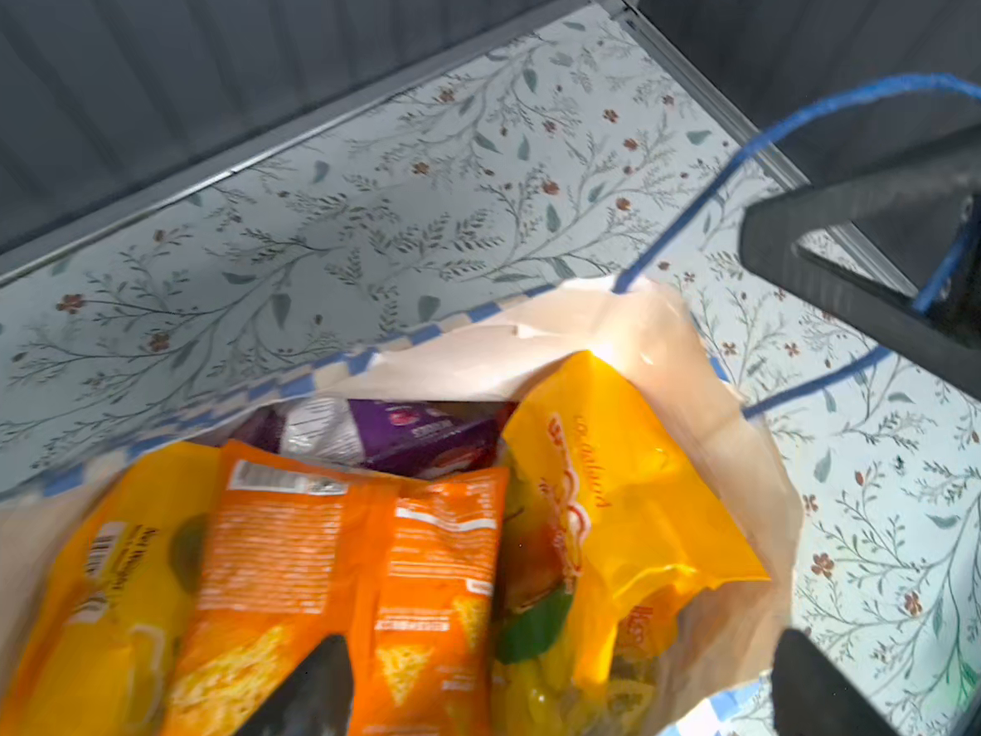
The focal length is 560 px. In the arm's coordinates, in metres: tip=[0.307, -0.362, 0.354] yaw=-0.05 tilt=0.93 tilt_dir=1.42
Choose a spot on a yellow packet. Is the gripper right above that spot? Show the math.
Yellow packet: at (81, 709)
Where the gripper would land: (502, 653)
Error right in the picture ≈ -0.148 m
Error up in the picture ≈ -0.014 m
Picture right, in the arm's axes = (cos(yaw), sin(yaw)) = (cos(-0.05), sin(-0.05)) = (0.999, -0.050)
Picture up, in the arm's axes = (-sin(yaw), cos(yaw)) = (0.050, 0.999)
Move = error right × picture right + error up × picture up = -0.148 × (0.999, -0.050) + (-0.014) × (0.050, 0.999) = (-0.149, -0.007) m
Goal = tip + move = (0.307, -0.362) + (-0.149, -0.007) = (0.158, -0.369) m
Distance to move = √((-0.149)² + (-0.007)²) = 0.149 m
Lined up (within 0.02 m)? 0.149 ≥ 0.02, so no
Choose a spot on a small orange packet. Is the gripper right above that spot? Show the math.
Small orange packet: at (363, 557)
Where the gripper would land: (502, 653)
Error right in the picture ≈ -0.060 m
Error up in the picture ≈ 0.034 m
Picture right, in the arm's axes = (cos(yaw), sin(yaw)) = (cos(-0.05), sin(-0.05)) = (0.999, -0.050)
Picture up, in the arm's axes = (-sin(yaw), cos(yaw)) = (0.050, 0.999)
Move = error right × picture right + error up × picture up = -0.060 × (0.999, -0.050) + 0.034 × (0.050, 0.999) = (-0.058, 0.037) m
Goal = tip + move = (0.307, -0.362) + (-0.058, 0.037) = (0.249, -0.325) m
Distance to move = √((-0.058)² + 0.037²) = 0.069 m
Lined up (within 0.02 m)? 0.069 ≥ 0.02, so no
